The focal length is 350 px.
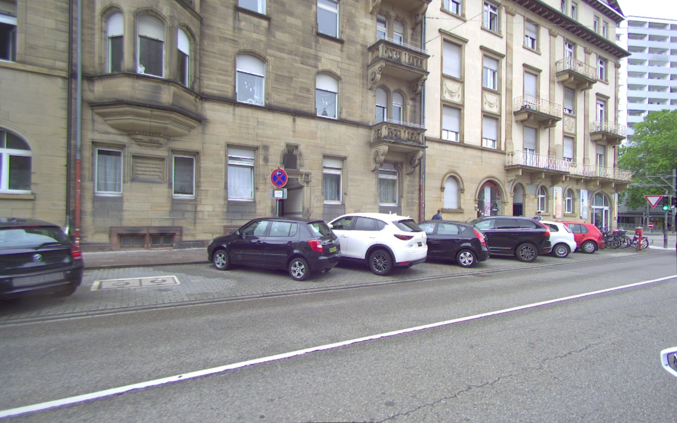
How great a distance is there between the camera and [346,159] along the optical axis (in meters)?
16.3

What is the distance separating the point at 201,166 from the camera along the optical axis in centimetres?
1292

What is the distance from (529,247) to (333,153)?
887cm

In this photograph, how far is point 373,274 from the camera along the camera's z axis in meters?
9.53

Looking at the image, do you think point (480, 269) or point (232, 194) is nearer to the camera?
point (480, 269)

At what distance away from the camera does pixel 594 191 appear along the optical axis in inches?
1147

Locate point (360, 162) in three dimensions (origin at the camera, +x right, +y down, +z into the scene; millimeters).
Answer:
(951, -2394, 16683)

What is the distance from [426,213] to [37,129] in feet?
53.9

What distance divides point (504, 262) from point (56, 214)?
14.8 m

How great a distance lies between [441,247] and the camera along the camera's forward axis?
11843mm

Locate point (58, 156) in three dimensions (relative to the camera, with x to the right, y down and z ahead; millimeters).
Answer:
(-8777, -1714, 10762)

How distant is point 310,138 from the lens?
15.2 metres

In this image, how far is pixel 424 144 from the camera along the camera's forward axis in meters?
17.3

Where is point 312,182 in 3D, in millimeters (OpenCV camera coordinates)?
(-1237, -1357, 15346)

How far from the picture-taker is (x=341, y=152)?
1611 centimetres

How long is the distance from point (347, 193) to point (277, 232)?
622cm

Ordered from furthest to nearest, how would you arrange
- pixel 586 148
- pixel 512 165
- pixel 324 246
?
1. pixel 586 148
2. pixel 512 165
3. pixel 324 246

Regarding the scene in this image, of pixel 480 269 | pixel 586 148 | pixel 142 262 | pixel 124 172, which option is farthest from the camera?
pixel 586 148

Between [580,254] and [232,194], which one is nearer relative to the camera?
[232,194]

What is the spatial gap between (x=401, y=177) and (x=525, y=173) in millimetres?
11111

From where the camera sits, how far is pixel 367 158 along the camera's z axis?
16.8 meters

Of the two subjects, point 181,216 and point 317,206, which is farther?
point 317,206

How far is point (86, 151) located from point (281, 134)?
677 cm
